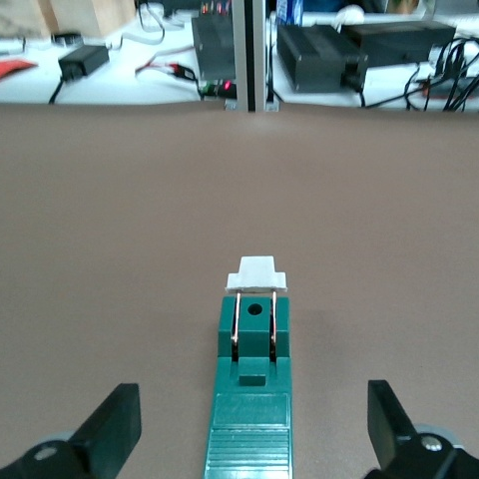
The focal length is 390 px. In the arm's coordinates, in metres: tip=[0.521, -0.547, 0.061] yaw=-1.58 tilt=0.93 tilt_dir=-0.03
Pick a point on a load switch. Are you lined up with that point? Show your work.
Load switch: at (252, 394)
Going straight down, the gripper lands at: (258, 429)
Offset right in the image ≈ -0.003 m
Offset up in the image ≈ 0.018 m
Image right, in the arm's axes = (cos(yaw), sin(yaw)) = (cos(-1.58), sin(-1.58)) = (-0.009, -1.000)
Image up, in the arm's axes = (-sin(yaw), cos(yaw)) = (1.000, -0.009)
Move = offset right × image right + offset up × image up = -0.003 × (-0.009, -1.000) + 0.018 × (1.000, -0.009) = (0.018, 0.003) m
Target = tip + move = (0.521, -0.547) + (0.018, 0.003) = (0.539, -0.544) m
Length of the move = √(0.018² + 0.003²) = 0.018 m
Lined up (within 0.02 m)? 0.018 < 0.02, so yes
